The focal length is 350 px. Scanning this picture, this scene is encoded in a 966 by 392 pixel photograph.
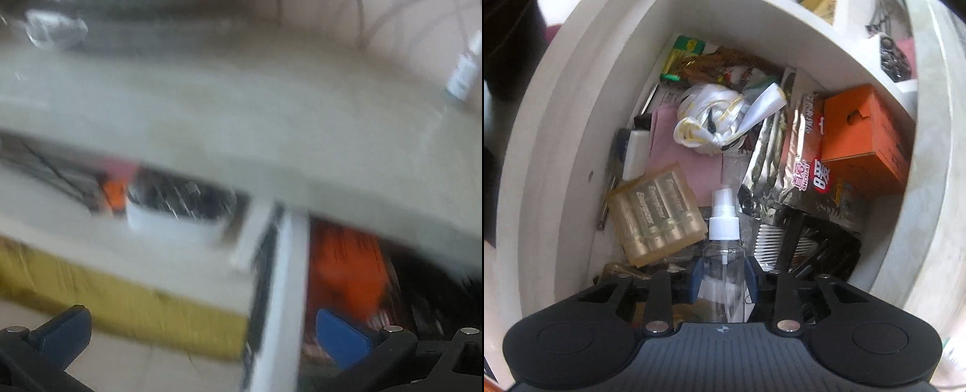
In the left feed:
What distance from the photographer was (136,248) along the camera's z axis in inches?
12.31

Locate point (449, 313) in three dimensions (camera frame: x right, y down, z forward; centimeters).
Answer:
(19.3, 10.0, 26.7)

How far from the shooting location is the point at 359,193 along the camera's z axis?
0.22 metres

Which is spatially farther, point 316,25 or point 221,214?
point 316,25

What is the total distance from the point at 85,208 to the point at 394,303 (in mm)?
296

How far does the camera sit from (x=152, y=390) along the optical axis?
1.362ft

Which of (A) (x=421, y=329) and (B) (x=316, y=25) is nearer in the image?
(A) (x=421, y=329)

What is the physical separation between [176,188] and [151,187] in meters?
0.02

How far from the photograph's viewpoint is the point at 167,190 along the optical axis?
0.32 m

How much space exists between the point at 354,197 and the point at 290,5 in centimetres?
41.1

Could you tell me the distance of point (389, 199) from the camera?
22.3 centimetres

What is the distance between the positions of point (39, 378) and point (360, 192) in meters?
0.21

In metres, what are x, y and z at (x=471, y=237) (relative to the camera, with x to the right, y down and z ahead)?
(0.176, 0.027, 0.225)

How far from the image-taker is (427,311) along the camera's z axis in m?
0.27

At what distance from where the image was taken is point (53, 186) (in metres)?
0.33

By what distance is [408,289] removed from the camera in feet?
0.93

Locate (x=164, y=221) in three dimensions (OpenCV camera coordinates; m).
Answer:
(-0.071, 0.024, 0.321)

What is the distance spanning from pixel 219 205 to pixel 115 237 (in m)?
0.10

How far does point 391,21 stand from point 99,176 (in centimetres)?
49.6

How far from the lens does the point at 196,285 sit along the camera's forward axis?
30.8 centimetres
